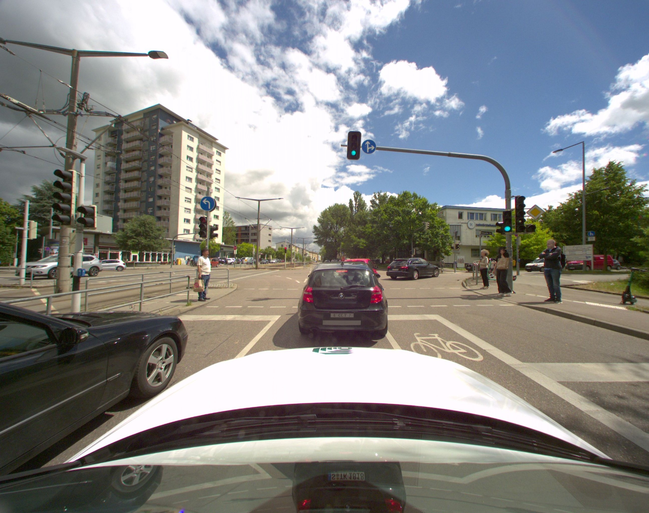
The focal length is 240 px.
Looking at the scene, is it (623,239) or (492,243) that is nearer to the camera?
(623,239)

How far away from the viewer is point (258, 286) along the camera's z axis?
12.7m

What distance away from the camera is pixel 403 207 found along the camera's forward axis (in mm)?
43239

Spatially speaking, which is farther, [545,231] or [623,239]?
[545,231]

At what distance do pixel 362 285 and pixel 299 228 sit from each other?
60377 mm

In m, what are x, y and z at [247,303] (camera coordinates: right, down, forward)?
(-2.67, 1.57, 7.94)

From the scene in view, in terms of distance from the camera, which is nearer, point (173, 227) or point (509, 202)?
point (509, 202)

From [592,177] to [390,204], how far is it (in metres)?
28.1

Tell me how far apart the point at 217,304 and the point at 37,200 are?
76107 mm

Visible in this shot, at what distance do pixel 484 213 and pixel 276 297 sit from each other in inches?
1807

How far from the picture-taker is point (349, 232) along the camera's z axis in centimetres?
5342

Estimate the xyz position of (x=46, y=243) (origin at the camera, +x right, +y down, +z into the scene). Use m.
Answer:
(-48.52, -1.95, 41.67)

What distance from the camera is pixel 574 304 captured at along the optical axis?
7118 millimetres

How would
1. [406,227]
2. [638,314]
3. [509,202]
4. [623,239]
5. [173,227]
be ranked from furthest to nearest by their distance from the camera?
[173,227] → [406,227] → [623,239] → [509,202] → [638,314]

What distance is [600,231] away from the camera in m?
19.3

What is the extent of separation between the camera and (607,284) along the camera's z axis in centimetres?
1285

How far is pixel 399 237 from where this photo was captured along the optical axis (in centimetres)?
3990

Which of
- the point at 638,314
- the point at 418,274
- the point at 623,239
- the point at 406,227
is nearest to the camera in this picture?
the point at 638,314

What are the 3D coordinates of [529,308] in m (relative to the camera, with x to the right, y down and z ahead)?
(5.57, 1.47, 6.76)

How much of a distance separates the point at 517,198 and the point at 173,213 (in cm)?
7135

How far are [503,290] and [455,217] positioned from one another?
37496mm

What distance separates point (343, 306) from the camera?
425cm

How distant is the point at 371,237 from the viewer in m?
44.0
